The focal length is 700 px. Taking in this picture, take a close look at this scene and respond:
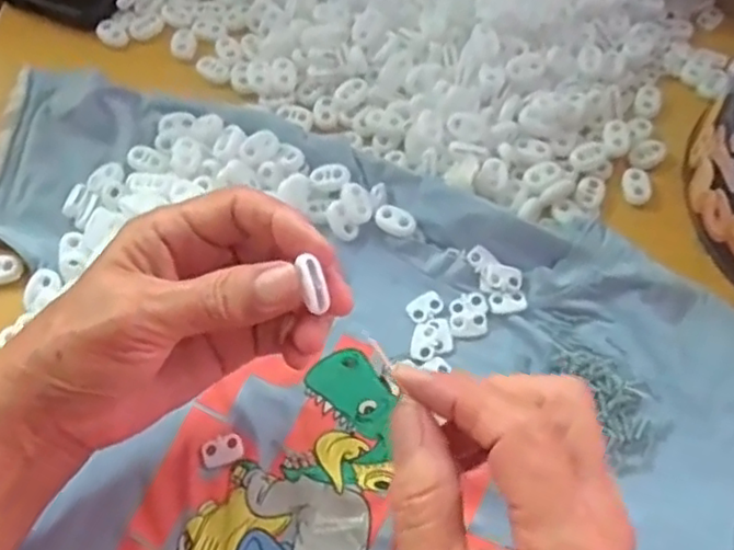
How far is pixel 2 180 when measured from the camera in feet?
1.257

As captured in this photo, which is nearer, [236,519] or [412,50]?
[236,519]

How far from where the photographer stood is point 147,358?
0.852 feet

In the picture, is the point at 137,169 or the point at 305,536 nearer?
the point at 305,536

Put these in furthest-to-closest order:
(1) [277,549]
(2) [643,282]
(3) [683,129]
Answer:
(3) [683,129] → (2) [643,282] → (1) [277,549]

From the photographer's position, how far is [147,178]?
1.236 feet

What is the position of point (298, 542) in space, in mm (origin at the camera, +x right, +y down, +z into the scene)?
(-30, 118, 307)

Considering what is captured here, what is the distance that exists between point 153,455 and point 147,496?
0.019 m

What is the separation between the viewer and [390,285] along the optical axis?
364 mm

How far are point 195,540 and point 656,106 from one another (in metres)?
0.344

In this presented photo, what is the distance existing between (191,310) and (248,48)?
0.752 ft

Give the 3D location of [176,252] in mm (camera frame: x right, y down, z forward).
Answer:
(-74, -9, 271)

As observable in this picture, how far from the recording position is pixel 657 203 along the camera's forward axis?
0.390 metres

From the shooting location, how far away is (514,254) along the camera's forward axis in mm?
363

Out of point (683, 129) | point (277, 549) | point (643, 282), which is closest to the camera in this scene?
point (277, 549)

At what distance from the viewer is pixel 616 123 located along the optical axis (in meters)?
0.400

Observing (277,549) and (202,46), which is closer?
(277,549)

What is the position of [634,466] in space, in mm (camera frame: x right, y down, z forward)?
(125, 89, 324)

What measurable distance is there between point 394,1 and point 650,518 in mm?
314

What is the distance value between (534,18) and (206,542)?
328 millimetres

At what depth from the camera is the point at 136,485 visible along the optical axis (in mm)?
318

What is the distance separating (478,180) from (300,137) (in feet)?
0.330

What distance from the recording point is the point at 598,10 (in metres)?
0.421
